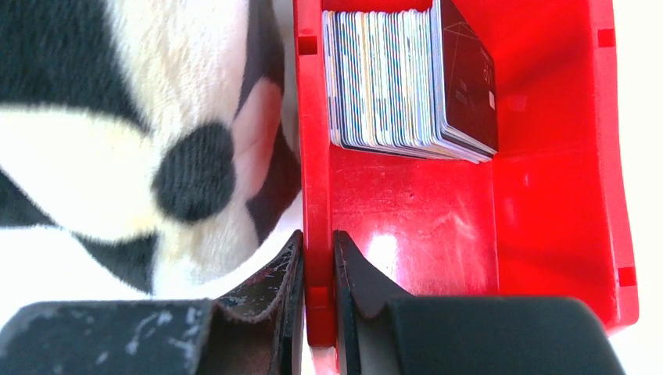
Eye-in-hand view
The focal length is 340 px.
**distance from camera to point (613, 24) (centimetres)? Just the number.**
12.9

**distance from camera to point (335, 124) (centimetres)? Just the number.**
13.3

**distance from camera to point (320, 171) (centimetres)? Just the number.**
12.0

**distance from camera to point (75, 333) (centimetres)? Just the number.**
3.1

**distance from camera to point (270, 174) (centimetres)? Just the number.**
14.8

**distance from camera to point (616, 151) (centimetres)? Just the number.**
13.0

